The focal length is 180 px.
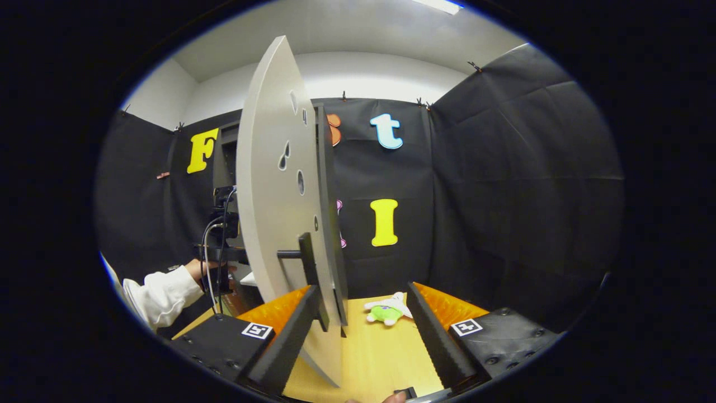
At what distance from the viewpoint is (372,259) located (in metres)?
0.646

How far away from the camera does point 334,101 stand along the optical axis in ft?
2.034

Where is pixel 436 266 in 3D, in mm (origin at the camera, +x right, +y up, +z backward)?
(309, -273, -638)

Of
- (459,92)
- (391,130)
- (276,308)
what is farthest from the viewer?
(391,130)

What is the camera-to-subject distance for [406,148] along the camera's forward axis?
645mm

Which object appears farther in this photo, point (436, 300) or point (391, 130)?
point (391, 130)

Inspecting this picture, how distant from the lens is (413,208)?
65.7 cm

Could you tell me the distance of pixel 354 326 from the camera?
345 mm

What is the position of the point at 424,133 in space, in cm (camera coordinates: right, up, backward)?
(27.0, 33.9, -65.3)

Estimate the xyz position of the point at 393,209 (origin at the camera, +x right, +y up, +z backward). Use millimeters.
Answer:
(125, -13, -648)

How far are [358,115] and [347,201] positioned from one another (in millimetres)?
385

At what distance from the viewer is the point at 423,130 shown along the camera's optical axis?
0.652 metres

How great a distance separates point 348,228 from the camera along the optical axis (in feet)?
2.068

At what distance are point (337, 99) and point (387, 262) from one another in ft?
2.538

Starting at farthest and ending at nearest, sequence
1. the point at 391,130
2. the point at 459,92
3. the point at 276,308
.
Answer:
the point at 391,130 → the point at 459,92 → the point at 276,308

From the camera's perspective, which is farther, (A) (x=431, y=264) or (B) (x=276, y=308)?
(A) (x=431, y=264)

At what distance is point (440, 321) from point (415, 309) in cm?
3.3

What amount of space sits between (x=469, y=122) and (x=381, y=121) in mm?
334

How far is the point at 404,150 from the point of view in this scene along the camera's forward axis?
0.644 meters

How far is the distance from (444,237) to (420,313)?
0.593 m

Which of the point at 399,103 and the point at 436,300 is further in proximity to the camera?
the point at 399,103

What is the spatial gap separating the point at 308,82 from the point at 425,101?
0.646 meters

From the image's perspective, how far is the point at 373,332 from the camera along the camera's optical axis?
31.5cm
